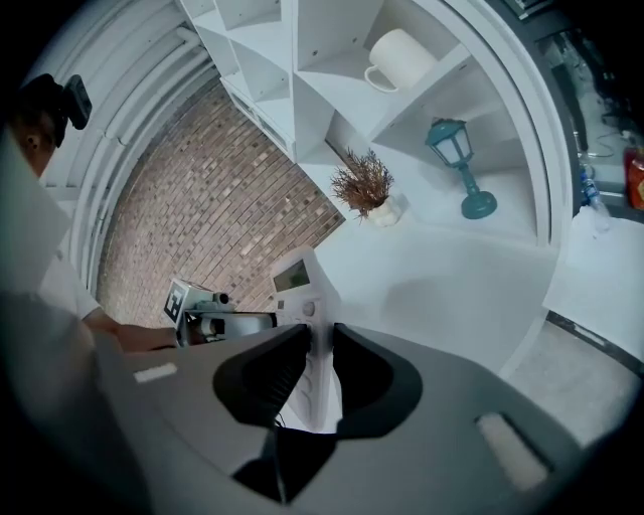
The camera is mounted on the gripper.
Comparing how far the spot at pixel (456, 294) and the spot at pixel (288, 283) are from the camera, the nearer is the spot at pixel (288, 283).
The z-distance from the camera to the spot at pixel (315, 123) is 57.2 cm.
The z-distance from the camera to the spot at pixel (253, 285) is 116.9 cm.
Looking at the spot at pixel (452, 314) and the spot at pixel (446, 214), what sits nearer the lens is the spot at pixel (452, 314).
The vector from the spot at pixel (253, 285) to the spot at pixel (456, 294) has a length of 126.8 cm.
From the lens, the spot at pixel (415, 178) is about 30.6 cm away.
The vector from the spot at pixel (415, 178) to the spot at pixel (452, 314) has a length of 30.2 cm.
